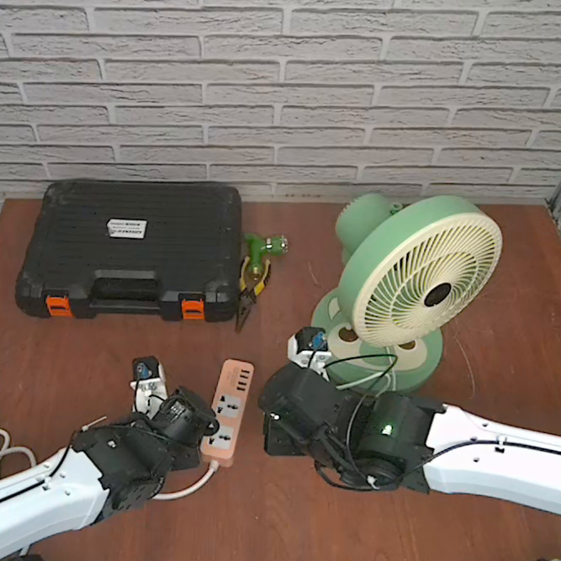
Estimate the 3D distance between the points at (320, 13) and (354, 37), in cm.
6.7
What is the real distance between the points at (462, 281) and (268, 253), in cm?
39.6
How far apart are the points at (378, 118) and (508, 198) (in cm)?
36.3
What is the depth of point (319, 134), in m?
1.15
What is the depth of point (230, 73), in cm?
105.0
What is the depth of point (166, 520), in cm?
84.6
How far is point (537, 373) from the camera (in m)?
0.99
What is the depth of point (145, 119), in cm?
112.2
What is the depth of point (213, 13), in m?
0.97
